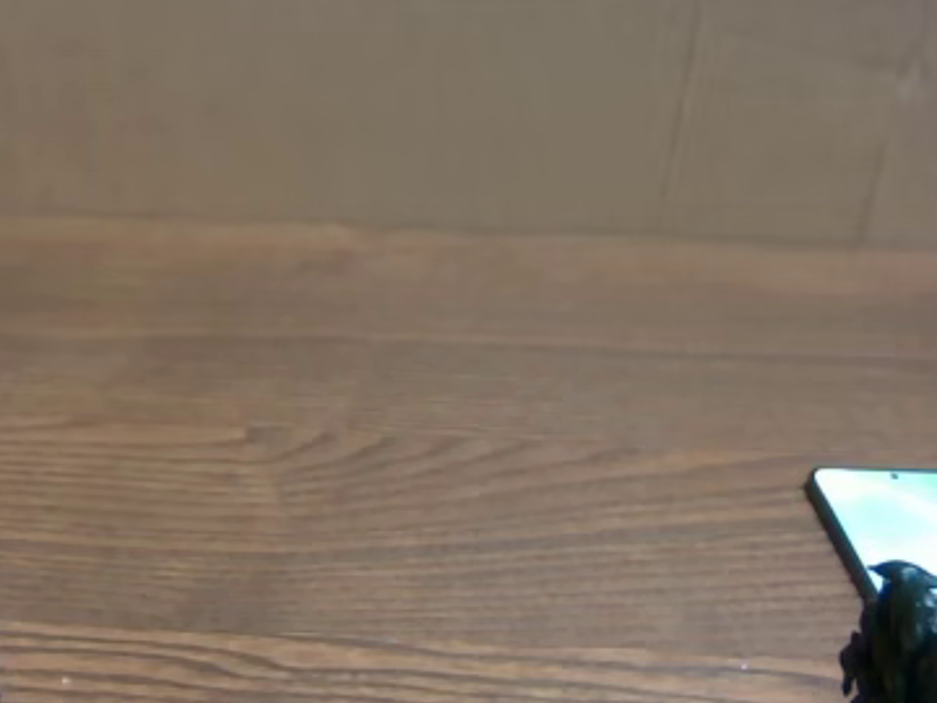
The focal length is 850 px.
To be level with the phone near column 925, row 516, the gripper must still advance 20.7 cm.
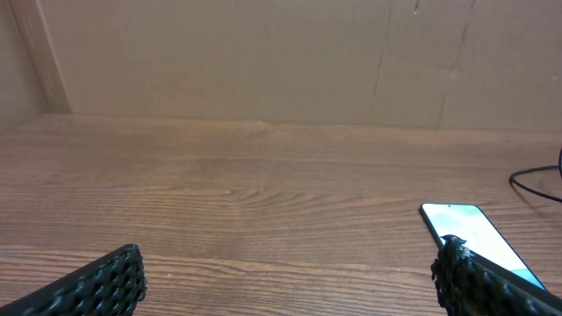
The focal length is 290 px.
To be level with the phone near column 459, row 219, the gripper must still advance 20.7 cm.
